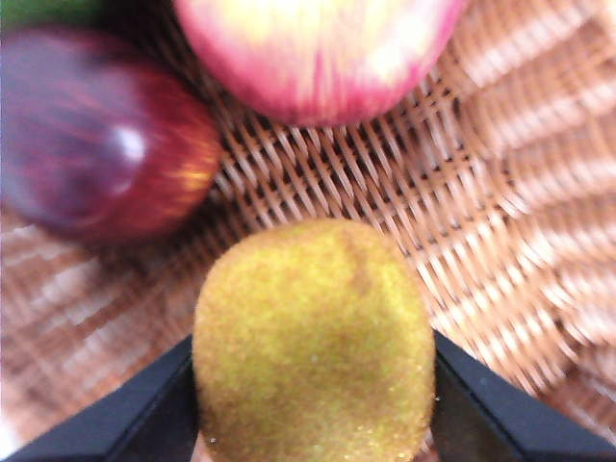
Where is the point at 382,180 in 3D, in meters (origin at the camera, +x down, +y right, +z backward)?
(-0.019, 0.025, -0.161)

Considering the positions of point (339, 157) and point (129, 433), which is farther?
point (339, 157)

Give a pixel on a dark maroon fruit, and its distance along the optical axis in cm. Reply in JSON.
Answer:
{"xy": [97, 145], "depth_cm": 10.5}

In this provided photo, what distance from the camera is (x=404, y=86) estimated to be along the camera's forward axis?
0.318 ft

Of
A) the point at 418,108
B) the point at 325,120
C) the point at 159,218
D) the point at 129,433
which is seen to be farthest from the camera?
the point at 418,108

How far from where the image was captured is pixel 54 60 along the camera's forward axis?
0.10 meters

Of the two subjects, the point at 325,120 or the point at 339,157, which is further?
the point at 339,157

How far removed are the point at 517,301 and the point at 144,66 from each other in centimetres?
14.9

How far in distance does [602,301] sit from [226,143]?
139mm

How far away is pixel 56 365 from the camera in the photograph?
13.5cm

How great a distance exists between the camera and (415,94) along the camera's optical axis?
6.11 inches

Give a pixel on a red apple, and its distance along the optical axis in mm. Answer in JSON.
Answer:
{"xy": [318, 49], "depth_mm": 87}

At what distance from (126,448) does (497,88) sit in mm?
132

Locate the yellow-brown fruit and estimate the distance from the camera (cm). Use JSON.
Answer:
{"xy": [314, 336], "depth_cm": 8.4}

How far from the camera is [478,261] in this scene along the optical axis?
0.541 feet

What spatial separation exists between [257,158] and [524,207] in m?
0.10

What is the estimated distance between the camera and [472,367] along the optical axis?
95 mm

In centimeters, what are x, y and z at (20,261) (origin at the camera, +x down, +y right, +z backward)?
(0.9, -9.3, -13.8)

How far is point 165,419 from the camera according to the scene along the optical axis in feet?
0.29

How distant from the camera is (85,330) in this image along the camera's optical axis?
0.482ft
